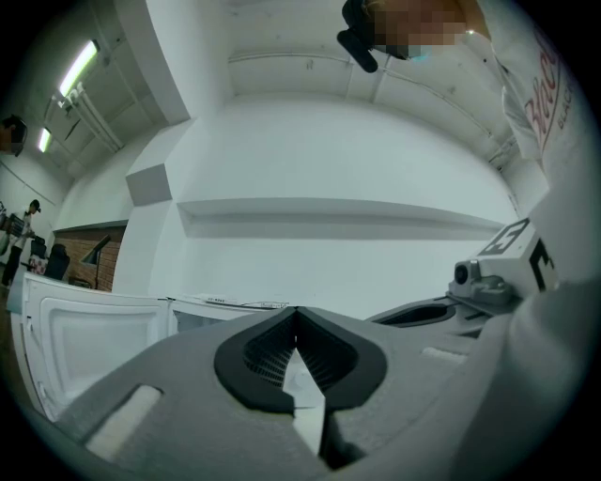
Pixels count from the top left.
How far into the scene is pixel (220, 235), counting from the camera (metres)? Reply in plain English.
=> From the lens, pixel (220, 235) is about 0.756 metres away.
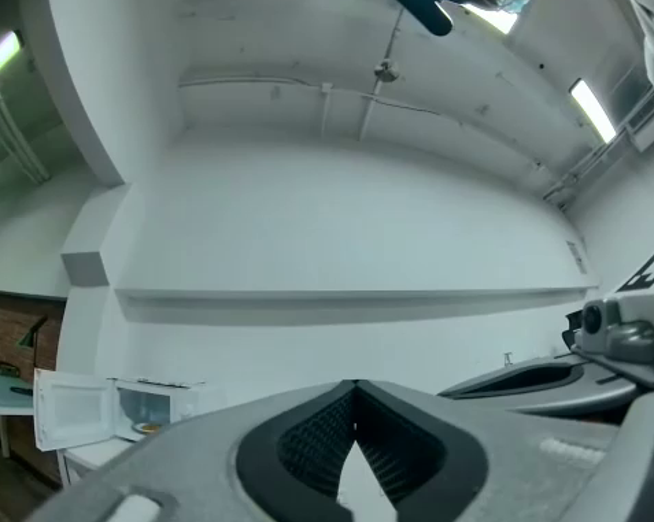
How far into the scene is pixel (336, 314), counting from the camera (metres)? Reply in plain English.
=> From the lens, pixel (336, 314) is about 1.199 metres away.
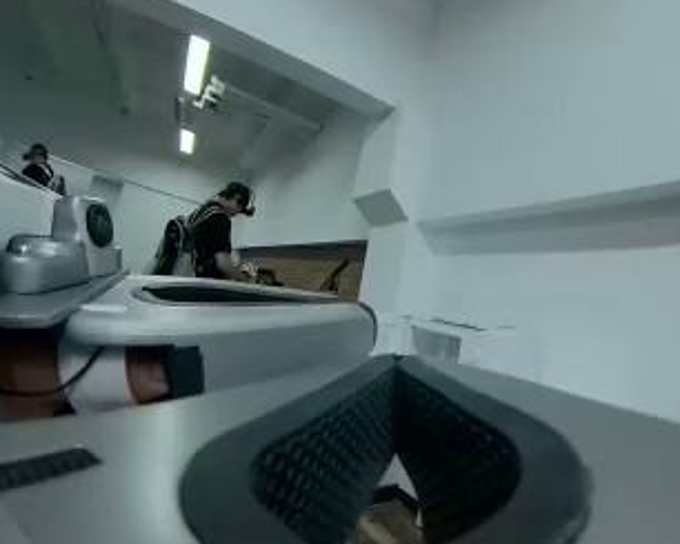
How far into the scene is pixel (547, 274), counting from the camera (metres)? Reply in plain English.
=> From the lens, pixel (547, 274) is about 1.155 metres away.
